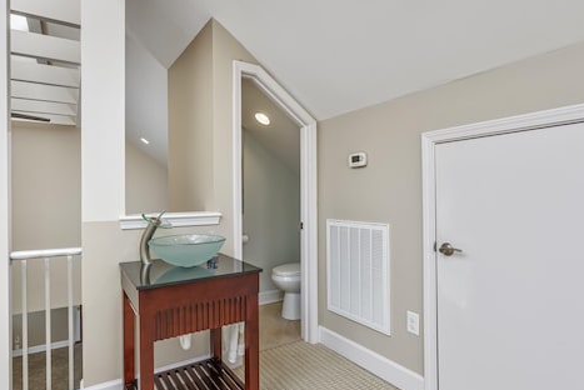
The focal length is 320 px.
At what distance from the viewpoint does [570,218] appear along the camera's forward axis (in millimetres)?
1421

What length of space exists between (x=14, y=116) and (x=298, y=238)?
3.70 meters

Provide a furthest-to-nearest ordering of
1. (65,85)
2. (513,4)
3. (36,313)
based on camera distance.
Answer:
(36,313) → (65,85) → (513,4)

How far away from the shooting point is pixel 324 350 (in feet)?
8.10

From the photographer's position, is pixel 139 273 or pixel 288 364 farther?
pixel 288 364

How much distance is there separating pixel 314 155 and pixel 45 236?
3857mm

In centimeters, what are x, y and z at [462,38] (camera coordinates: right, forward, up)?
(77, 157, 72)

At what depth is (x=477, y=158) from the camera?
1679 mm

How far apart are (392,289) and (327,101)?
1.34 m

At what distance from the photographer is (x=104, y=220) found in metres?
1.66

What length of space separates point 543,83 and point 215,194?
1724 mm

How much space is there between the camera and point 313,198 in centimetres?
259

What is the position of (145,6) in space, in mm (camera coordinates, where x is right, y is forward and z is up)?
(-1177, 2439, 1502)

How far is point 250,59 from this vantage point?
2.27 meters

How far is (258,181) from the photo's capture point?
3.53 meters

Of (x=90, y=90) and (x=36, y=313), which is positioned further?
(x=36, y=313)

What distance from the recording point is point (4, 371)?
4.67 feet

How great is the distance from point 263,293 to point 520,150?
276 cm

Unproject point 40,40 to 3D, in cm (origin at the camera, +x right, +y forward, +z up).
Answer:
(-183, 213, 112)

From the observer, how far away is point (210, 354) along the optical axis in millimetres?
2061

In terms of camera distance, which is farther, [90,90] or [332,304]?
[332,304]

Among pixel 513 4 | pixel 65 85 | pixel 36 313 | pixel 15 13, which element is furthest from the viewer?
pixel 36 313

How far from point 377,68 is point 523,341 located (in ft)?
5.02
